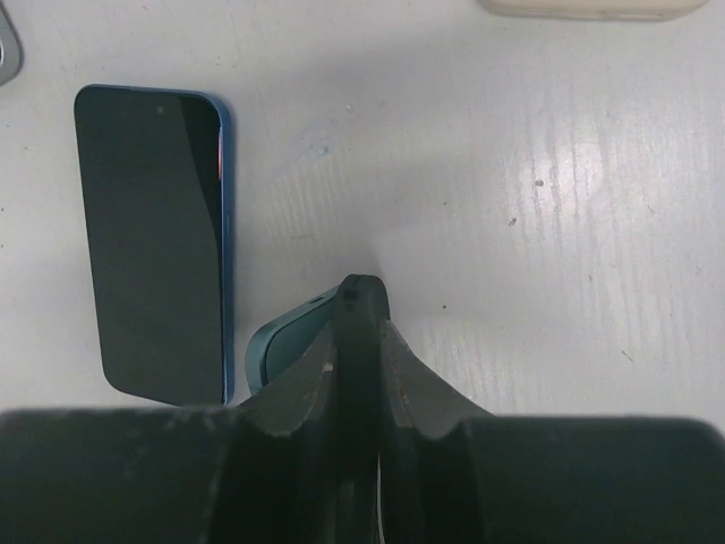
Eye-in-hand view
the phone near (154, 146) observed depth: 18 cm
